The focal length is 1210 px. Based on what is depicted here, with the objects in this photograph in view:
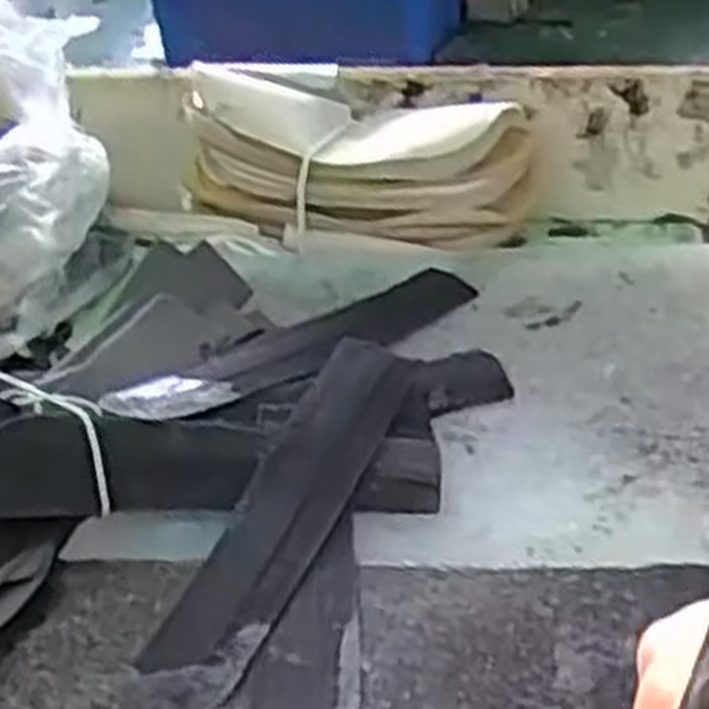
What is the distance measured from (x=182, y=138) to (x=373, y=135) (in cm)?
10.6

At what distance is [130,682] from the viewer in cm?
38.6

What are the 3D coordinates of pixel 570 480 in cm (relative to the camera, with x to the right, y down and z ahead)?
(7.9, 4.6, 44.4)

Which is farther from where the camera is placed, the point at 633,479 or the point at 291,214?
the point at 291,214

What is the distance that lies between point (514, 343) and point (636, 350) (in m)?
0.051

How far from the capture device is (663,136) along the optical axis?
597mm

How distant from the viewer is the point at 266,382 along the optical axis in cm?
47.7

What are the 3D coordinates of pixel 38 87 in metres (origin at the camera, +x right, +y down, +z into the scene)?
(-0.140, -0.119, 0.542)

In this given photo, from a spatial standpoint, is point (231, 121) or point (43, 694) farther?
point (231, 121)

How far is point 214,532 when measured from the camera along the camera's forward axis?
43.4 cm

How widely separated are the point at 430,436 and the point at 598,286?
127 mm

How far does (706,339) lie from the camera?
0.505 m

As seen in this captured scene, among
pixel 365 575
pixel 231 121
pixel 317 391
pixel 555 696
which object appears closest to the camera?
pixel 555 696

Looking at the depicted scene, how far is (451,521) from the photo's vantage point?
43.1 centimetres

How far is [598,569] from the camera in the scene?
405 mm

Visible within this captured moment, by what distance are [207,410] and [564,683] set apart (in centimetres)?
16.9

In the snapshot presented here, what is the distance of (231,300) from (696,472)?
0.210 meters

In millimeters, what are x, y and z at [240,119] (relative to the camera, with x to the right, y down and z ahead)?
(-53, -110, 567)

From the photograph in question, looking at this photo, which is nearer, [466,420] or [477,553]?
[477,553]

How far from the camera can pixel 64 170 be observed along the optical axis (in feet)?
1.910

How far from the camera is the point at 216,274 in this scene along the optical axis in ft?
1.757

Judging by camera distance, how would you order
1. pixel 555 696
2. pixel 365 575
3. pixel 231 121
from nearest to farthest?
pixel 555 696, pixel 365 575, pixel 231 121

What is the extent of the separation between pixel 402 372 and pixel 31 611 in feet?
0.549
